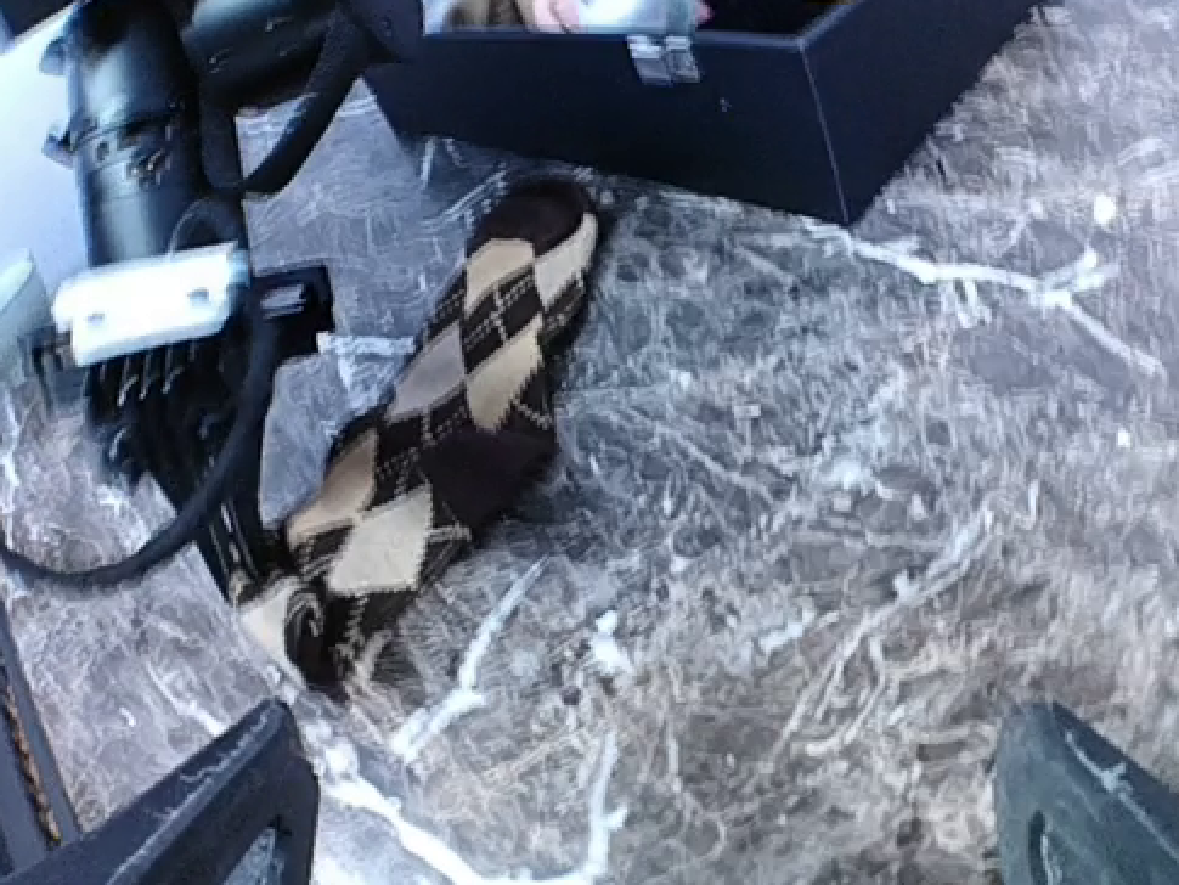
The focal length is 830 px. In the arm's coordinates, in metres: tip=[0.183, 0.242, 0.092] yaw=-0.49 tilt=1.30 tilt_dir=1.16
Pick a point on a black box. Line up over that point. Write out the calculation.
Black box: pixel (798, 117)
Spot straight below the gripper: (780, 881)
Error right in the image: about 0.040 m
Error up in the image: about 0.218 m
Image right, in the arm's axes = (cos(yaw), sin(yaw)) = (cos(-0.49), sin(-0.49)) = (0.882, -0.471)
Image up, in the arm's axes = (-sin(yaw), cos(yaw)) = (0.471, 0.882)
Move = error right * image right + error up * image up = 0.040 * (0.882, -0.471) + 0.218 * (0.471, 0.882) = (0.138, 0.173) m
Target = tip + move = (0.183, 0.242) + (0.138, 0.173) = (0.321, 0.415) m
Length of the move = sqrt(0.138^2 + 0.173^2) = 0.221 m
Lined up already (within 0.02 m)? 0.221 >= 0.02, so no
